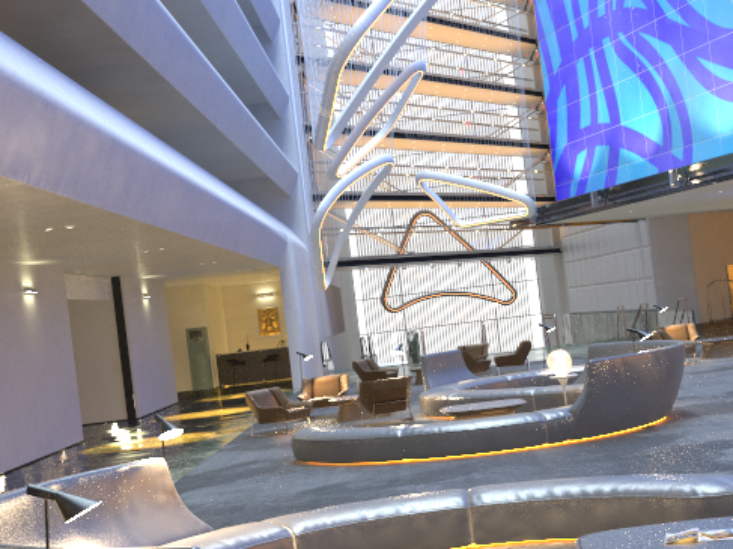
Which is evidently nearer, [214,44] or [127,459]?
[127,459]

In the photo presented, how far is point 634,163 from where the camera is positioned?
40.9 metres

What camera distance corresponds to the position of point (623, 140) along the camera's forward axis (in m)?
41.4

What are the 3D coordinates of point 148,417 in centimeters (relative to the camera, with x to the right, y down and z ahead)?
(-522, 343, 3202)

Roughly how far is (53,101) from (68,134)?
30.9 inches

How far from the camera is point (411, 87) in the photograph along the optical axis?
118 ft

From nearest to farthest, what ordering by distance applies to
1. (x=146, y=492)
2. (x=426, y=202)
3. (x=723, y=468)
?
(x=146, y=492) < (x=723, y=468) < (x=426, y=202)

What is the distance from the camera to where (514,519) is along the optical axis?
9812 millimetres

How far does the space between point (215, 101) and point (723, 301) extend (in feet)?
97.0

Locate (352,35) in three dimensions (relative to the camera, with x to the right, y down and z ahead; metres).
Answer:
(-0.28, -5.14, 28.87)

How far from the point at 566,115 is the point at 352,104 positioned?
13.3 m

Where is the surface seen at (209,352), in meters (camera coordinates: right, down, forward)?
(-5.19, 2.61, 44.43)

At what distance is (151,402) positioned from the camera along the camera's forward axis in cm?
3357

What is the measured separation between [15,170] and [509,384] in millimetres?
13747

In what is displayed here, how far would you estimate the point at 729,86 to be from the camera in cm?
3528

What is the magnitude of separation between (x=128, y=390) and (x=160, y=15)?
13.8 meters

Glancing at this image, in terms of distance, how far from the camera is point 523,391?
2031 cm

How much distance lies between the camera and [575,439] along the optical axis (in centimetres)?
1605

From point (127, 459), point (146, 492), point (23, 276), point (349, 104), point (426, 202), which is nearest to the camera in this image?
point (146, 492)

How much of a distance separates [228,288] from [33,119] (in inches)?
1438

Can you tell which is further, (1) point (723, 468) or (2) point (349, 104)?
(2) point (349, 104)

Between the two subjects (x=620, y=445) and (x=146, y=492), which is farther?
(x=620, y=445)

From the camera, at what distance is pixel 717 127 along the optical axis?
3605cm
